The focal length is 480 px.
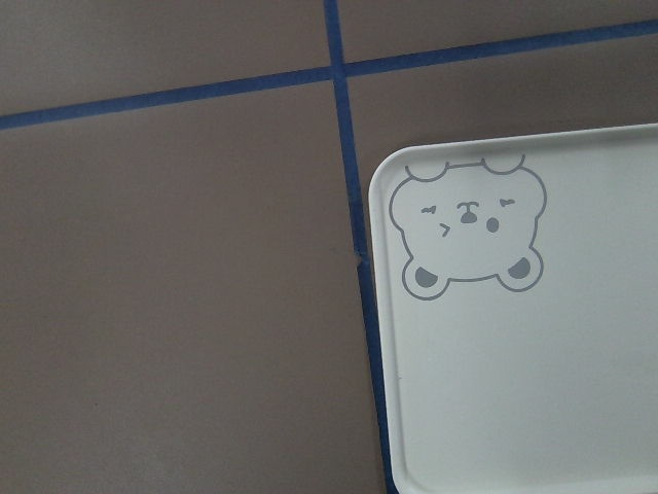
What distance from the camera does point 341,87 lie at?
1.147 ft

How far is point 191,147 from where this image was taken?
355 millimetres

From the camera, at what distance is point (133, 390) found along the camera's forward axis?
1.199 ft

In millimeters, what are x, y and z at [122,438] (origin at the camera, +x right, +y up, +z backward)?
(-159, -146, -368)

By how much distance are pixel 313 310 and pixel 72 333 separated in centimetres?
18.5

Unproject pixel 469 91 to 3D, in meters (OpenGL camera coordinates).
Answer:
(0.102, 0.115, -0.347)

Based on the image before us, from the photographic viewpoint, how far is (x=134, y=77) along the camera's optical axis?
13.90 inches

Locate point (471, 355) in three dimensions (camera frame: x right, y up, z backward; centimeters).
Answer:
(10.5, -7.8, -35.5)

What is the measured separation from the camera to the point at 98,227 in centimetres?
36.0

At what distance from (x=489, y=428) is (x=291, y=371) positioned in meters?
0.154

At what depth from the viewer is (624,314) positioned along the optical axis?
351 millimetres

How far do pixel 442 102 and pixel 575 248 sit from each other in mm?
144

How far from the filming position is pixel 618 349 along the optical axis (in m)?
0.353

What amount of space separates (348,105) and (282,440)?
0.841 feet

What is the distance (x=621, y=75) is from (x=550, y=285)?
0.524 ft

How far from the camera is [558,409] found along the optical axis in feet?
1.166

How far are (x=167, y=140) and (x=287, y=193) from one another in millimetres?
98

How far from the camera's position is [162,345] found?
363 mm
